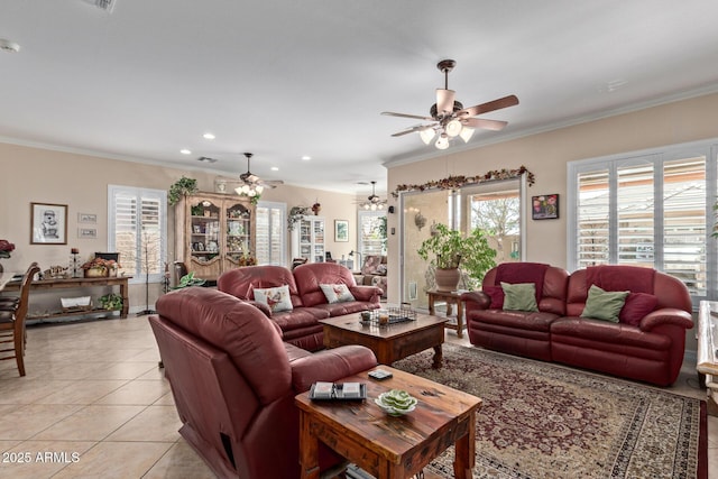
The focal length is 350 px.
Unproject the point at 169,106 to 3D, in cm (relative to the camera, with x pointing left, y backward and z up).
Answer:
(213, -397, 150)

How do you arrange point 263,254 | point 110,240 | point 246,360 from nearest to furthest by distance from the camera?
point 246,360 < point 110,240 < point 263,254

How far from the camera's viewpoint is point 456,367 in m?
3.62

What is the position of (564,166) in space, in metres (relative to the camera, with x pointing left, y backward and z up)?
(-2.69, -4.61, 0.95)

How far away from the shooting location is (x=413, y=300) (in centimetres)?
667

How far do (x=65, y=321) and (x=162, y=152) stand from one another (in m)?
3.14

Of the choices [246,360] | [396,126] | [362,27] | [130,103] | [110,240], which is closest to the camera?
[246,360]

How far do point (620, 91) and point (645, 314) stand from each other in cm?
228

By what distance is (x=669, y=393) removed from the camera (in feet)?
9.77

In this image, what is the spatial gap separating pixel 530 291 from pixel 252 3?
3.96 m

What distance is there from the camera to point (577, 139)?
451 centimetres

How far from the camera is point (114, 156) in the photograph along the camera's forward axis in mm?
6133

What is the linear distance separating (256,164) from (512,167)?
461 centimetres

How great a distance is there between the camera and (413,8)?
2344 mm

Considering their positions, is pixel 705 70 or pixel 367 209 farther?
pixel 367 209

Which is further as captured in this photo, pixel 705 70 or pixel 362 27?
pixel 705 70

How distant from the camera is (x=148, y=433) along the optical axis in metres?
2.36

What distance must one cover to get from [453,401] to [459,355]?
8.44 feet

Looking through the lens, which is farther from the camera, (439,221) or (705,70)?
(439,221)

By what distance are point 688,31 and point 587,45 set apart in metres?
0.66

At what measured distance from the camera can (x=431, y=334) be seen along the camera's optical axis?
353cm

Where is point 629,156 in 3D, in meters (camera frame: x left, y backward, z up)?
(-3.16, -4.11, 0.97)

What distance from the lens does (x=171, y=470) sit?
198 cm
